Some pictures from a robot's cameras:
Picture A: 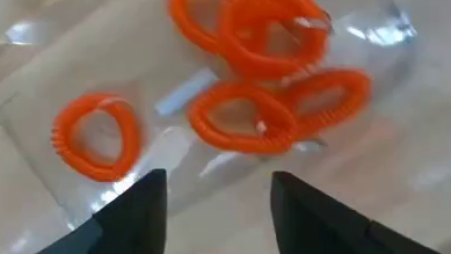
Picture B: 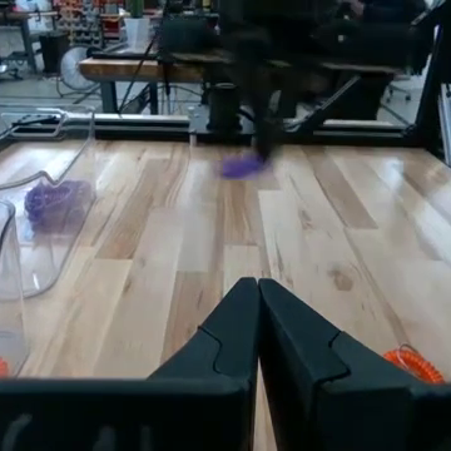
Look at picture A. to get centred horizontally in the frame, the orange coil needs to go right.
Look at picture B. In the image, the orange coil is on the right.
